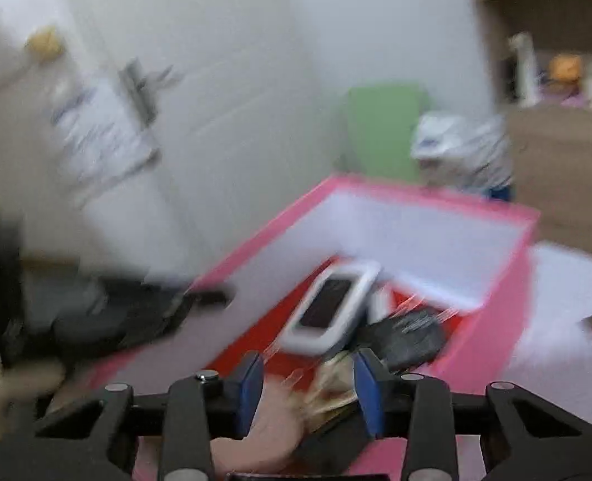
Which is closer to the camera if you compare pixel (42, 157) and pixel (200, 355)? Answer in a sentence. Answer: Of pixel (42, 157) and pixel (200, 355), nearest the camera position is pixel (200, 355).
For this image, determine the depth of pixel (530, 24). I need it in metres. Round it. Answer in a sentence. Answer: The estimated depth of pixel (530, 24) from the camera is 0.91 m.
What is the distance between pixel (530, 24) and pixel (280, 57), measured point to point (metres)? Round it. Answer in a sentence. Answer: The segment joining pixel (530, 24) and pixel (280, 57) has a length of 0.91 m.
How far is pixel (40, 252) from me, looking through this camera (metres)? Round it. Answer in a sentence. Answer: Pixel (40, 252) sits 1.05 m from the camera.
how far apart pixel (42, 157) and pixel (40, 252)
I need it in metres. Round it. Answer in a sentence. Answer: Pixel (40, 252) lies at a distance from pixel (42, 157) of about 0.27 m.
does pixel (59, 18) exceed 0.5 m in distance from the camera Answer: Yep.
